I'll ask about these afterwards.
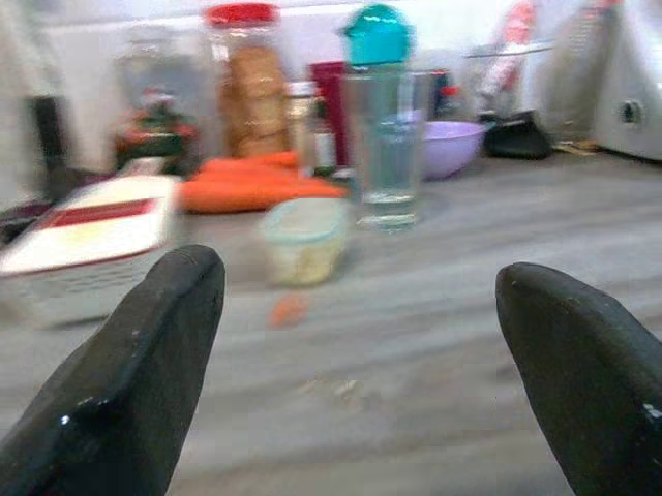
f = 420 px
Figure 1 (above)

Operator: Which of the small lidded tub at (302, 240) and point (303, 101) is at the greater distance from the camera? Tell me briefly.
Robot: Point (303, 101) sits farther back.
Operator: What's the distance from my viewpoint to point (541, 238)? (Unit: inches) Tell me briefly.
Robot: Roughly 14.8 inches from the viewpoint.
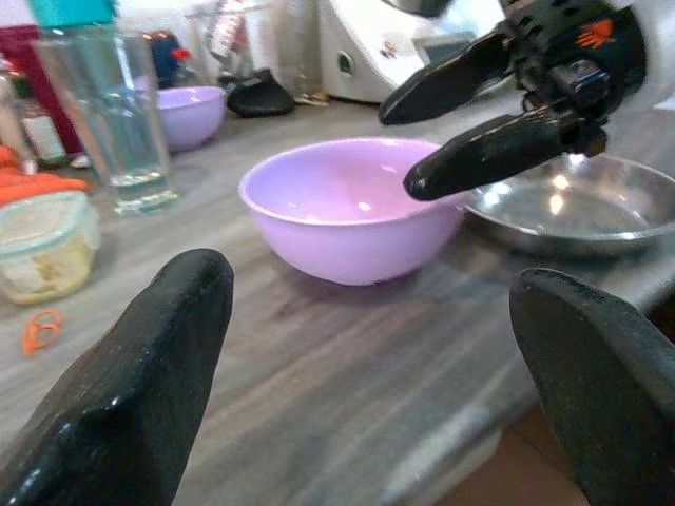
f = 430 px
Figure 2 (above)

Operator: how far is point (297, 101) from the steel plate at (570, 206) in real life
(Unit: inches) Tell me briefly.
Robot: Just about 20.5 inches.
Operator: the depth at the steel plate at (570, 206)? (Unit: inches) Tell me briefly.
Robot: About 12.7 inches from the camera.
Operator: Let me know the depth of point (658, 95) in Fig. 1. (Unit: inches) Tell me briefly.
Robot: Somewhere near 19.0 inches.
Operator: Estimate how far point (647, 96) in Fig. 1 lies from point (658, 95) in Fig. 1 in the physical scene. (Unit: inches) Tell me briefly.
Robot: ~0.7 inches
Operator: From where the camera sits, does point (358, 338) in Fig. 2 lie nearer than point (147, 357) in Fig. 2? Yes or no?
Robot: no
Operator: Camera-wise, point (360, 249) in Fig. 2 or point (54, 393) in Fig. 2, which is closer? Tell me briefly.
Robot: point (54, 393) in Fig. 2
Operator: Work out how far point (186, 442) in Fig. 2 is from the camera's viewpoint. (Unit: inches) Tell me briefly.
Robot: The depth is 3.0 inches.
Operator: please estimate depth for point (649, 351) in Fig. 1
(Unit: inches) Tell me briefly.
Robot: Point (649, 351) in Fig. 1 sits about 2.5 inches away.
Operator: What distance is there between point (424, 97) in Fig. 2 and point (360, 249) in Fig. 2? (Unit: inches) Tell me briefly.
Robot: Roughly 3.9 inches.
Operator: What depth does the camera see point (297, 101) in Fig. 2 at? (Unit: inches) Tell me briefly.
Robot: Looks like 28.5 inches.
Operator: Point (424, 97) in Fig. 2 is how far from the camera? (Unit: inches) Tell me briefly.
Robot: 9.4 inches.
